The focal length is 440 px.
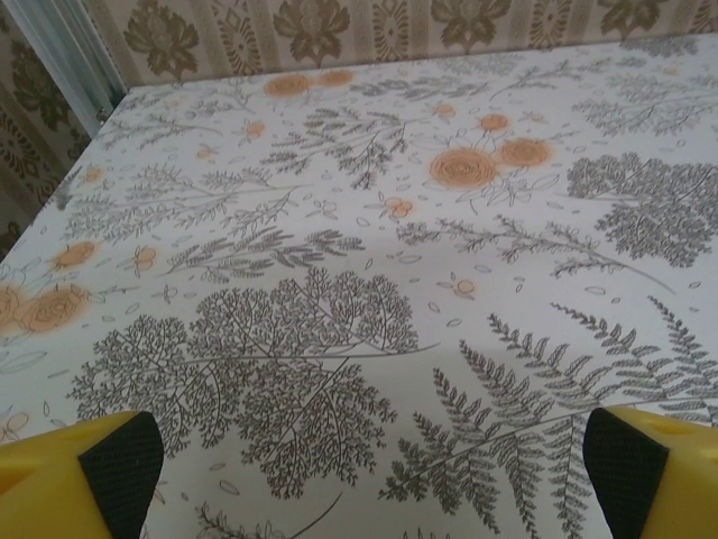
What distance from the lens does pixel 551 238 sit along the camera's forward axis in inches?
8.90

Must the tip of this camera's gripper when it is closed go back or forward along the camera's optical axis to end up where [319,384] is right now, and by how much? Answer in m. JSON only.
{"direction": "forward", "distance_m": 0.091}

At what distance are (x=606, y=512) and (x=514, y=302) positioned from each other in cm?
12.3

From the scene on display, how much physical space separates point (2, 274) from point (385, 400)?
0.773 feet

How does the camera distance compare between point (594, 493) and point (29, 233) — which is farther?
point (29, 233)

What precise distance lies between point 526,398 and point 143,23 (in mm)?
441

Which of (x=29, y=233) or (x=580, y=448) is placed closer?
(x=580, y=448)

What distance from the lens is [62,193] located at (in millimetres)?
299

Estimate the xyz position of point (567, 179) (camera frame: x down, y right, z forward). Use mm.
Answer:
(-53, 120, 255)

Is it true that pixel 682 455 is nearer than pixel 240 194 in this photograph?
Yes

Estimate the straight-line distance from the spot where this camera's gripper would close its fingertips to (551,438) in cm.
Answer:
10.0

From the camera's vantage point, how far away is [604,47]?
0.356 metres

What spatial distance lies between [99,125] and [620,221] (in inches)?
17.92

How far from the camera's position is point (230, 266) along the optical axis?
0.775ft

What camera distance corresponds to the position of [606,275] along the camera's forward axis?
0.207 metres

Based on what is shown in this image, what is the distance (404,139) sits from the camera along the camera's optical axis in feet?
0.980

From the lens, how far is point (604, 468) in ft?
0.283

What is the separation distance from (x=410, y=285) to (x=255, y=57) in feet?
1.025

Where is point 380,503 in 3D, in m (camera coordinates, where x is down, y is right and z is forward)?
(0.082, 0.006, 0.153)

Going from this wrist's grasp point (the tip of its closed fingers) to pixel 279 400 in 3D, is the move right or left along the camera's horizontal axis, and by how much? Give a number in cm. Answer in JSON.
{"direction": "left", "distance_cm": 3.6}

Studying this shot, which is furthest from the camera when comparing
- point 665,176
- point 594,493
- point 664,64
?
point 664,64

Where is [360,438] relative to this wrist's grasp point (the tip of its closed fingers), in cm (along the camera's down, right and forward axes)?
(3.1, -0.3, 7.5)

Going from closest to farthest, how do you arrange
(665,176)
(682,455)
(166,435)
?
(682,455) < (166,435) < (665,176)

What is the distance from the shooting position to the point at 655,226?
224 mm

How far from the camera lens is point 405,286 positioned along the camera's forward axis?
0.215m

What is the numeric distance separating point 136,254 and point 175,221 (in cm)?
3.0

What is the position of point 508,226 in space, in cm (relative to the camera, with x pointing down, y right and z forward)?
(-2.4, 7.9, 23.5)
